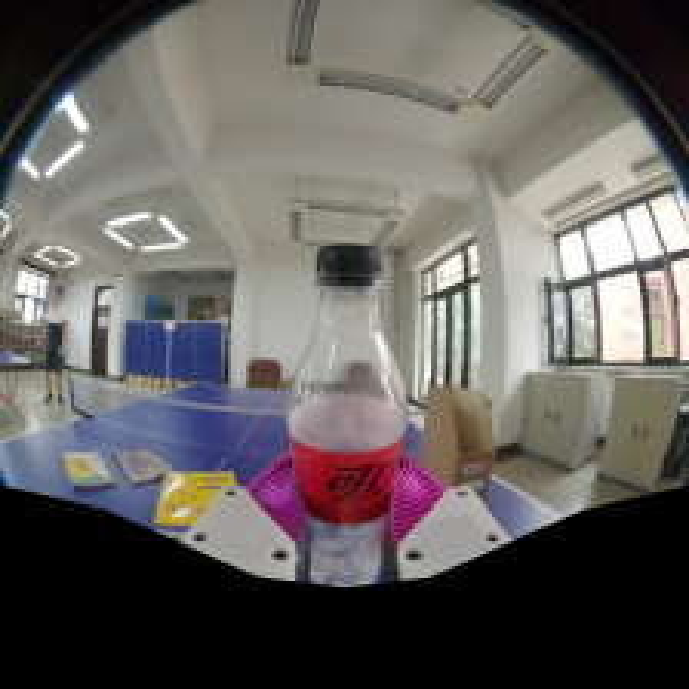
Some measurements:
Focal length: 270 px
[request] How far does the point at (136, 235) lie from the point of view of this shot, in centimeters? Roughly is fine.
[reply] around 450 centimeters
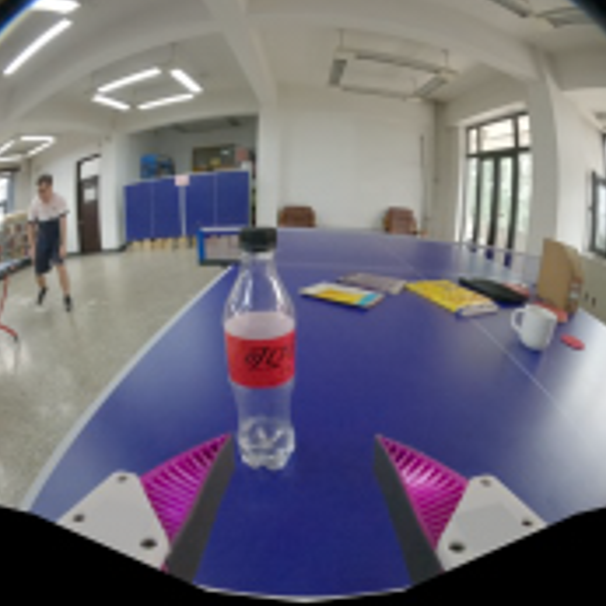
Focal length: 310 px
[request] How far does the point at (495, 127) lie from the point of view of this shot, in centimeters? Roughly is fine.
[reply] around 403 centimeters
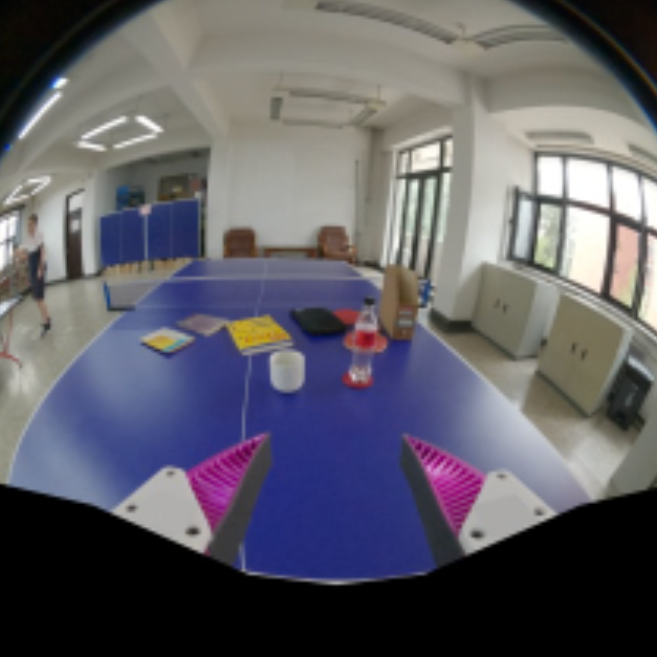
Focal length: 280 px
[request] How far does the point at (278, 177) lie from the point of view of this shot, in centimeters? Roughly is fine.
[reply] around 561 centimeters
